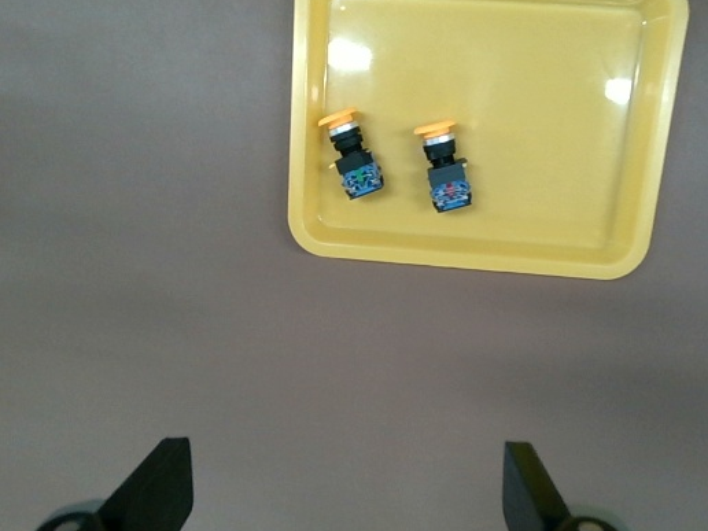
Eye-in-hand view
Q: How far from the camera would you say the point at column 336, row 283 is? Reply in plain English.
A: The point at column 336, row 283 lies at roughly 0.541 m from the camera.
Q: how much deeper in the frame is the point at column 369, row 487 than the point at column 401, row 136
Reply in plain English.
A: The range offset of the point at column 369, row 487 beyond the point at column 401, row 136 is 0.083 m.
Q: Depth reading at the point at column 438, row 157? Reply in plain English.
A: The distance between the lens and the point at column 438, row 157 is 0.472 m.
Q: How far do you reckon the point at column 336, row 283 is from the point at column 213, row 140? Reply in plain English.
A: As the crow flies, the point at column 336, row 283 to the point at column 213, row 140 is 0.185 m.
